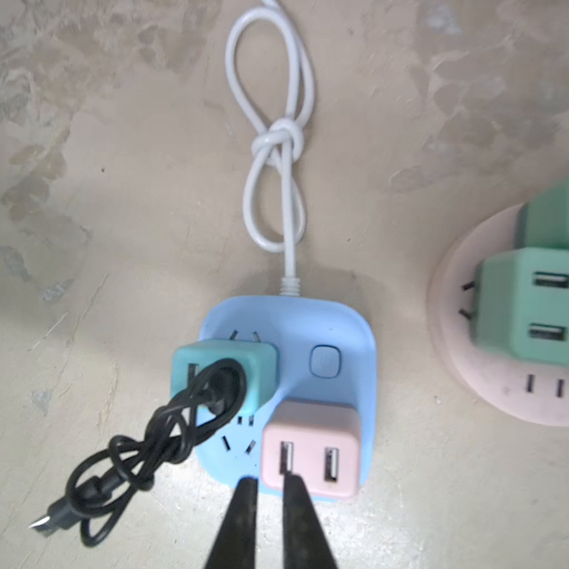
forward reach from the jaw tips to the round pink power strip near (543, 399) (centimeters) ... 7.4
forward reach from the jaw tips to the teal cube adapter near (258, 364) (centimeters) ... 6.9
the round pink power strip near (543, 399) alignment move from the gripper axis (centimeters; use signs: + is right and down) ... [13.0, 3.7]
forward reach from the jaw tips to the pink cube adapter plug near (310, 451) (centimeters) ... 4.6
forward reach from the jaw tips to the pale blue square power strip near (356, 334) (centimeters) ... 10.1
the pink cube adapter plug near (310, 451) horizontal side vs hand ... right
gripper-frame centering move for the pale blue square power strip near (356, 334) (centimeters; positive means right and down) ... [4.6, 2.0]
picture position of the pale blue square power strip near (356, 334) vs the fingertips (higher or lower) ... higher
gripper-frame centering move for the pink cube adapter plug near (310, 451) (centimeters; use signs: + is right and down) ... [1.7, 3.5]
